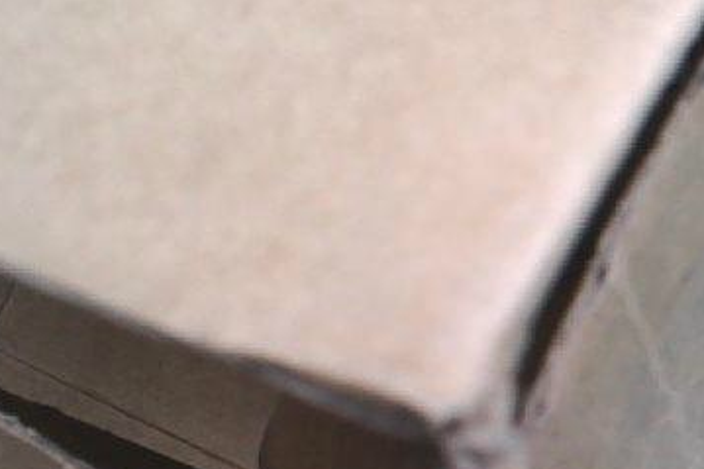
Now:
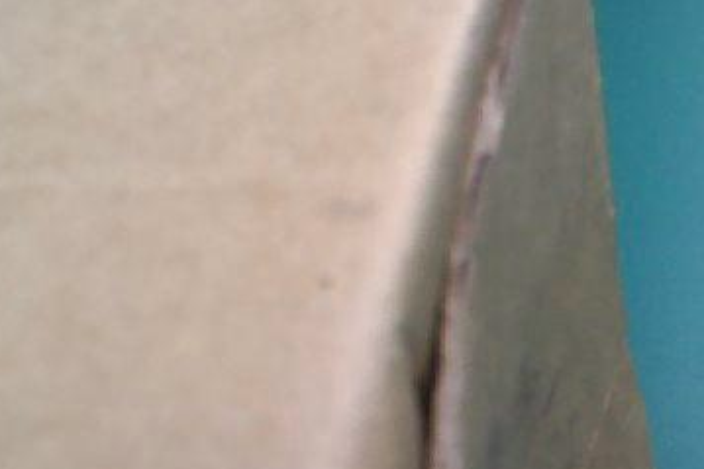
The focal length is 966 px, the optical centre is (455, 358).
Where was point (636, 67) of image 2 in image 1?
out of view
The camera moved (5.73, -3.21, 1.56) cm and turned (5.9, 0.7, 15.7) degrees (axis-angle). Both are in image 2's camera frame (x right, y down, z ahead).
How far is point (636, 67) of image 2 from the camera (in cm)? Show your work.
Same point in image 1: out of view, so can't triangulate
Depth ~ 27.6 cm
